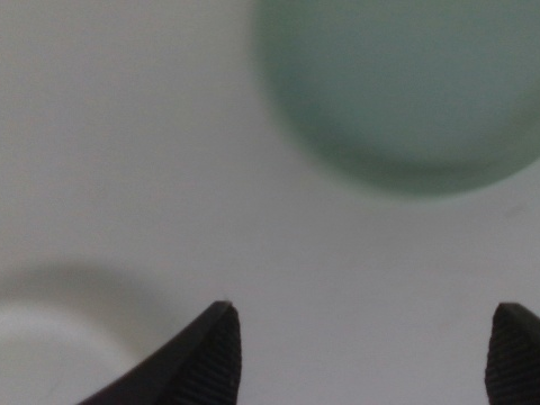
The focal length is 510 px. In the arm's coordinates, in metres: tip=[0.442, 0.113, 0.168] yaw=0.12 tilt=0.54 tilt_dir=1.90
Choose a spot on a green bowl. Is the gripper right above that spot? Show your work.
Green bowl: at (438, 91)
Where the gripper would land: (385, 311)
Offset right in the picture ~ 0.031 m
Offset up in the picture ~ 0.121 m
Picture right, in the arm's axes = (cos(yaw), sin(yaw)) = (cos(0.12), sin(0.12)) = (0.993, 0.120)
Picture up, in the arm's axes = (-sin(yaw), cos(yaw)) = (-0.120, 0.993)
Move = offset right * picture right + offset up * picture up = 0.031 * (0.993, 0.120) + 0.121 * (-0.120, 0.993) = (0.016, 0.124) m
Goal = tip + move = (0.442, 0.113) + (0.016, 0.124) = (0.458, 0.237) m
Distance to move = sqrt(0.016**2 + 0.124**2) = 0.125 m
Lined up (within 0.02 m)? 0.125 >= 0.02, so no
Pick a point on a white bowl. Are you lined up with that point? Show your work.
White bowl: at (23, 349)
Where the gripper would land: (385, 311)
Offset right in the picture ~ -0.200 m
Offset up in the picture ~ -0.022 m
Picture right, in the arm's axes = (cos(yaw), sin(yaw)) = (cos(0.12), sin(0.12)) = (0.993, 0.120)
Picture up, in the arm's axes = (-sin(yaw), cos(yaw)) = (-0.120, 0.993)
Move = offset right * picture right + offset up * picture up = -0.200 * (0.993, 0.120) + (-0.022) * (-0.120, 0.993) = (-0.196, -0.046) m
Goal = tip + move = (0.442, 0.113) + (-0.196, -0.046) = (0.246, 0.067) m
Distance to move = sqrt((-0.196)**2 + (-0.046)**2) = 0.201 m
Lined up (within 0.02 m)? 0.201 >= 0.02, so no
